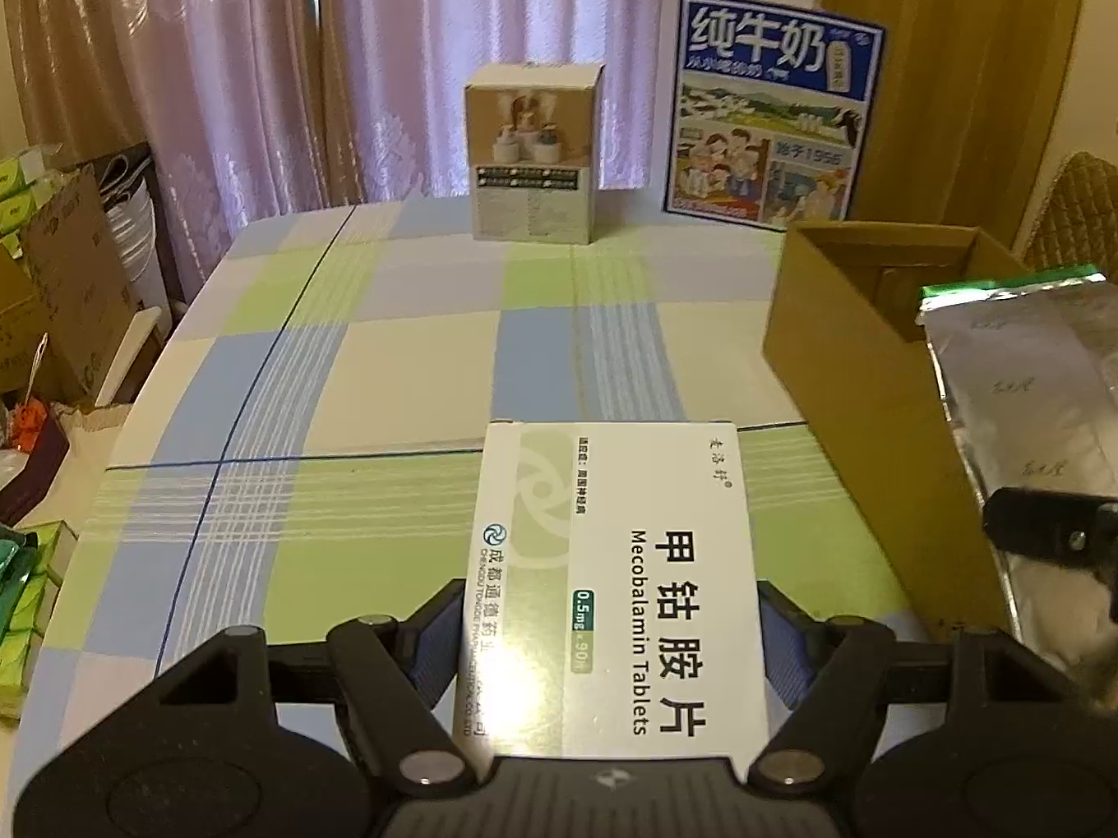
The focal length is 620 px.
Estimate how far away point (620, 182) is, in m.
1.516
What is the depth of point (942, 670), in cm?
8.4
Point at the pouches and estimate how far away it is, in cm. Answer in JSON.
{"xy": [1051, 430], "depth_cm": 15.9}
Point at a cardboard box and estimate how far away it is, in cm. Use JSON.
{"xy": [861, 379], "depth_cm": 37.8}
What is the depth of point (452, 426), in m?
0.448
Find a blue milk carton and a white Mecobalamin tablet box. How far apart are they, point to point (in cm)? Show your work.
Blue milk carton: pixel (773, 110), depth ≈ 59.8 cm
White Mecobalamin tablet box: pixel (615, 577), depth ≈ 14.0 cm
Offset in the image plane ≈ 43.7 cm
Depth offset = 59.8 - 14.0 = 45.8 cm
Straight-line distance = √(offset in the image plane² + depth offset²) = √(43.7² + 45.8²) = 63.3 cm
